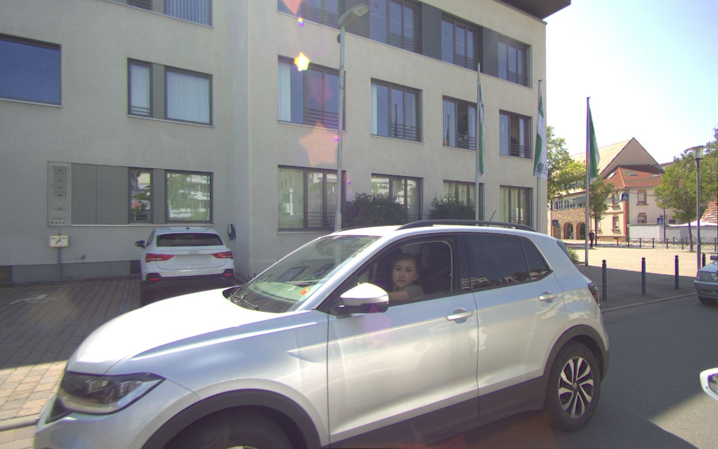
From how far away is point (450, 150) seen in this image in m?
14.9

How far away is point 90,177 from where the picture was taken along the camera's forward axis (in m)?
11.0

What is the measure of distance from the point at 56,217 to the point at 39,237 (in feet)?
2.18

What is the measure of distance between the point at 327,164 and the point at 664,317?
9.22 metres

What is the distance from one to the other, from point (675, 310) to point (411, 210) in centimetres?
888

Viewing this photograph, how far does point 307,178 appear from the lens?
12.2m

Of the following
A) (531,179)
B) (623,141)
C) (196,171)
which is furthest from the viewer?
(623,141)

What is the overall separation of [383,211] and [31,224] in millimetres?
9897

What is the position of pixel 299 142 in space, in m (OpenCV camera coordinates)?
(-1.95, -2.54, 11.53)

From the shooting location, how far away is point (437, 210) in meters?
12.6

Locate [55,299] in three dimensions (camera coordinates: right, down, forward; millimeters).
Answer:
(-6358, 1447, 7637)

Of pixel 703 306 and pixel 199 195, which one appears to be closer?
pixel 703 306

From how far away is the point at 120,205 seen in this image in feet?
37.2

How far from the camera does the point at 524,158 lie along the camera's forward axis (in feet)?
56.7

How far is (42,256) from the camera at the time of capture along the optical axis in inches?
409

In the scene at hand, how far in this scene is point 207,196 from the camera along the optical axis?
1279 centimetres

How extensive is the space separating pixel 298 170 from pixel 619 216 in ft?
178

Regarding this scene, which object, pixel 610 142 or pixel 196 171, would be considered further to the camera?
pixel 610 142

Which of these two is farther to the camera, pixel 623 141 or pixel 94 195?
pixel 623 141

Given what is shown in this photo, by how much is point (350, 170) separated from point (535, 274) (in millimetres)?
10030

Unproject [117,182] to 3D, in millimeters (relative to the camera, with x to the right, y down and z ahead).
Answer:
(-7480, -1313, 11285)

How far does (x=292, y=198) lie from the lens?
12.0 m

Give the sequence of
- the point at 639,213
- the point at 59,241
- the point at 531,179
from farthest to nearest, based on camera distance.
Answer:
the point at 639,213 → the point at 531,179 → the point at 59,241
